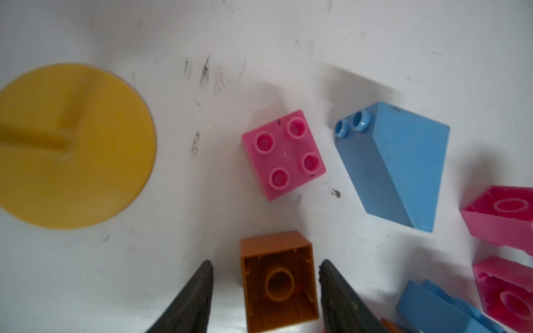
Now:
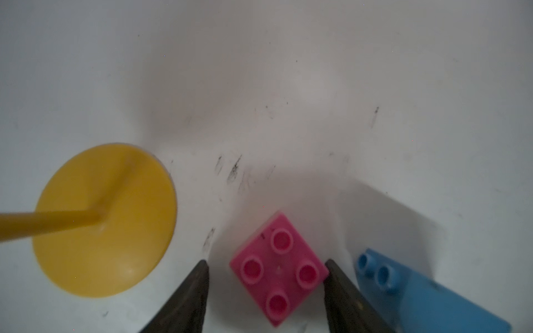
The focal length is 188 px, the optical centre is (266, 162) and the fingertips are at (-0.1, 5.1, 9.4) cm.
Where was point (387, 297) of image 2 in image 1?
[363, 135]
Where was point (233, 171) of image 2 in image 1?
[204, 73]
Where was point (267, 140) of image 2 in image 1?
[231, 37]
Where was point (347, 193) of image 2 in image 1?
[317, 76]
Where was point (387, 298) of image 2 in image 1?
[362, 136]
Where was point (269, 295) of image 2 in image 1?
[276, 168]
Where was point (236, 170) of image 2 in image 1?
[207, 72]
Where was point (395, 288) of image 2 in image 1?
[367, 124]
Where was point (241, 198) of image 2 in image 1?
[219, 98]
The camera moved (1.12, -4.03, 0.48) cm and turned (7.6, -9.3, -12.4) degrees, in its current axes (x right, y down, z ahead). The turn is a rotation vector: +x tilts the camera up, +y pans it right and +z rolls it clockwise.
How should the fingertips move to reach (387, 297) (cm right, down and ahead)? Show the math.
In image 1: (363, 135)
Lens distortion: small, but non-square pixels can throw off triangulation
Depth ≈ 7.8 cm
Right of the camera ≈ 5.1 cm
Down from the camera ≈ 5.2 cm
Offset = (right, down, depth) - fingertips = (5.1, 5.2, 7.8) - (-0.1, 5.1, 9.4) = (5.2, 0.1, -1.6) cm
Between the fingers? no
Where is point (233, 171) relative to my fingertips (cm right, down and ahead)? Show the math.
In image 1: (204, 73)
Lens distortion: small
Corrected for the turn = (204, 73) rotated by (-7.6, 9.3, 12.4) degrees = (255, 97)
Disparity in y = 97 - 171 = -74 px
Pixels from centre = 97 - 162 = -65 px
Depth = (focal length * move down - pixels from centre * move ahead) / disparity = (188 * (-4.03) - (-65) * 0.48) / (-74) = (-757.64 - (-31.2)) / (-74) = -726.44 / (-74) = 9.8 cm
Right of the camera = (x - centre x) * depth / focal length = (233 - 266) * 9.8 / 188 = -1.7 cm
Down from the camera = (y - centre y) * depth / focal length = (171 - 162) * 9.8 / 188 = 0.5 cm
Offset = (right, down, depth) - fingertips = (-1.7, 0.5, 9.8) - (-0.1, 5.1, 9.4) = (-1.6, -4.6, 0.4) cm
Between the fingers? no
